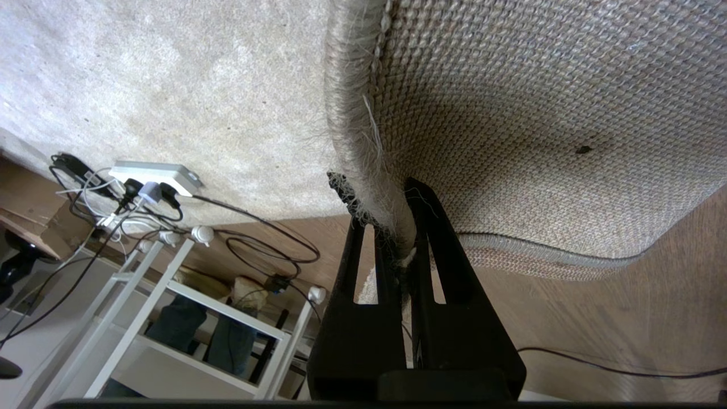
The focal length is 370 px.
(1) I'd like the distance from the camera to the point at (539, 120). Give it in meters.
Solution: I'd estimate 0.130 meters.
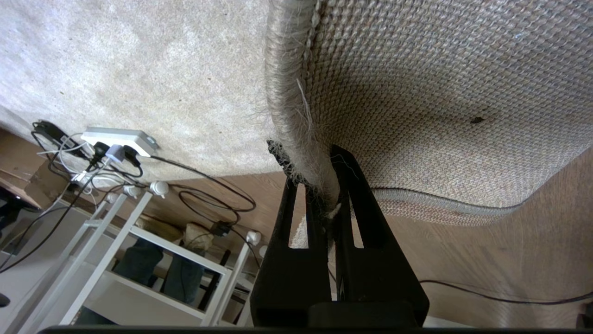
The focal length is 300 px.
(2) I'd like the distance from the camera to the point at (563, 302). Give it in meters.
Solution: I'd estimate 0.672 meters.
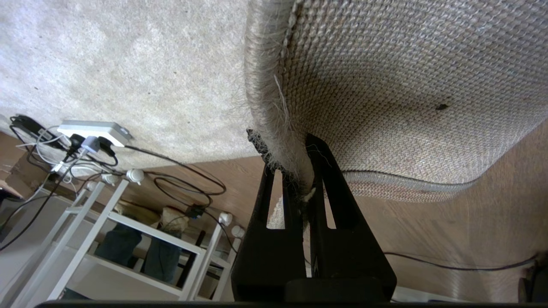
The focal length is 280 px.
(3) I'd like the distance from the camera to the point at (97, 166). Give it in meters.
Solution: I'd estimate 0.926 meters.
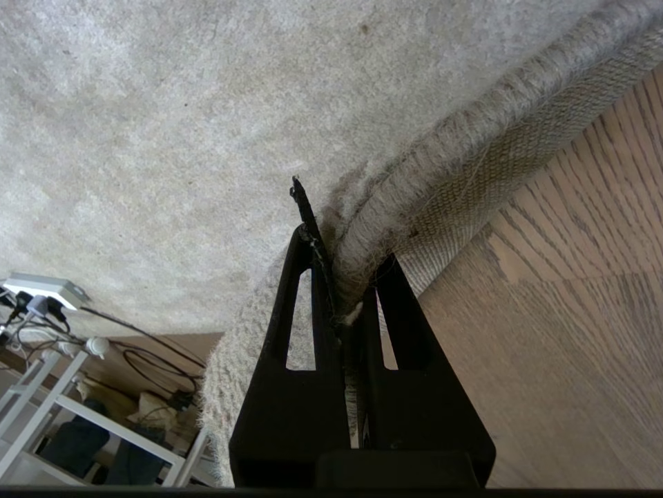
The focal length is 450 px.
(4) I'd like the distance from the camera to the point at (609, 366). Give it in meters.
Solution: I'd estimate 0.433 meters.
